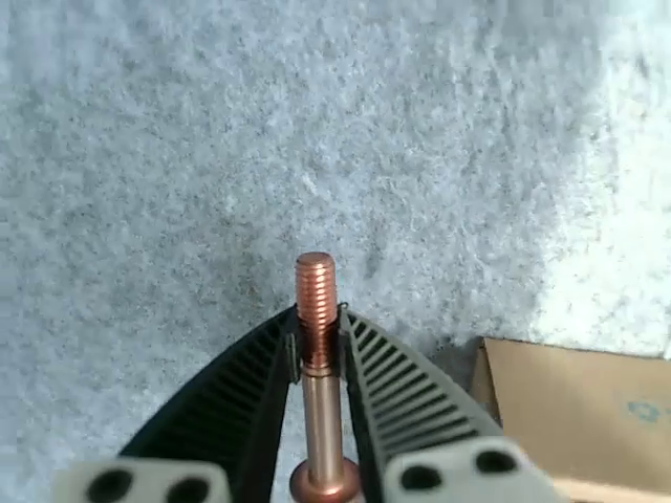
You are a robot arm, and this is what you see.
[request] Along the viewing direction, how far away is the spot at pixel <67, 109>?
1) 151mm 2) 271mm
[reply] 1)
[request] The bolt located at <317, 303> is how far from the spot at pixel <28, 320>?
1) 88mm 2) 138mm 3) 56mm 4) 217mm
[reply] 2)
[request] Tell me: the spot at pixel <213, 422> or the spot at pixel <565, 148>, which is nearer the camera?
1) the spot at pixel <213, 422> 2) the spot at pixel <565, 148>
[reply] 1)
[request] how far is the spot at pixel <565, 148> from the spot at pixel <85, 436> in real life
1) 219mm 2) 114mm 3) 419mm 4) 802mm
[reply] 1)
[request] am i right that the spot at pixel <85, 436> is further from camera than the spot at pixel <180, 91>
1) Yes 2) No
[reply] 1)
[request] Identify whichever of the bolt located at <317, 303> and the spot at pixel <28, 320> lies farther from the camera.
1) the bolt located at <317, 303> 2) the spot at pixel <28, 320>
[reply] 2)
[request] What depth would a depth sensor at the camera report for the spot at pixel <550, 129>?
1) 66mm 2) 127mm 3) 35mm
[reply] 2)
